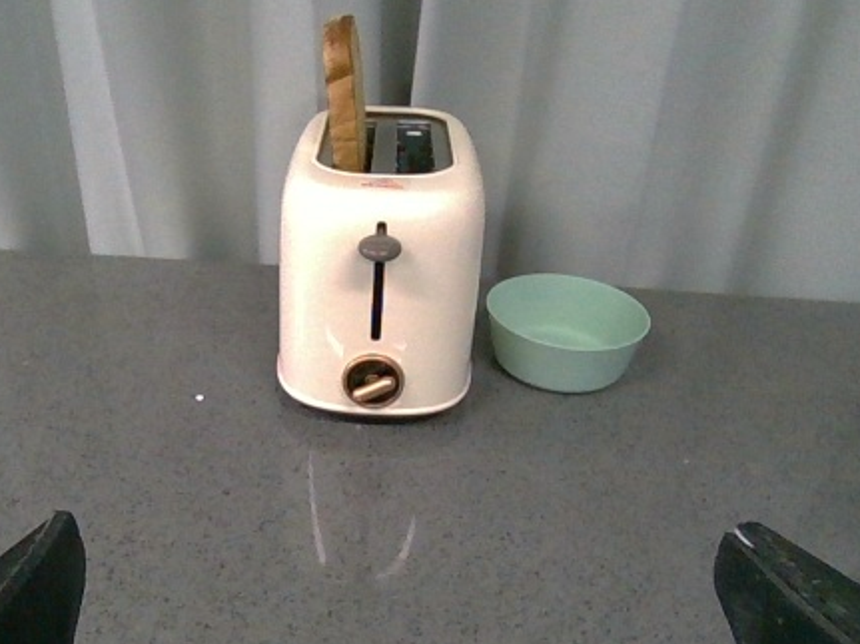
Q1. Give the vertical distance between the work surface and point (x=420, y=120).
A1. 16.3 centimeters

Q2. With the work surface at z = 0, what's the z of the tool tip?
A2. 24.0 centimeters

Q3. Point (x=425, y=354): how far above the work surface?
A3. 6.5 centimeters

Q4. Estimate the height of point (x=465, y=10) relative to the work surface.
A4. 23.8 centimeters

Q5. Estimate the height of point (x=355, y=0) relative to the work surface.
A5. 24.3 centimeters

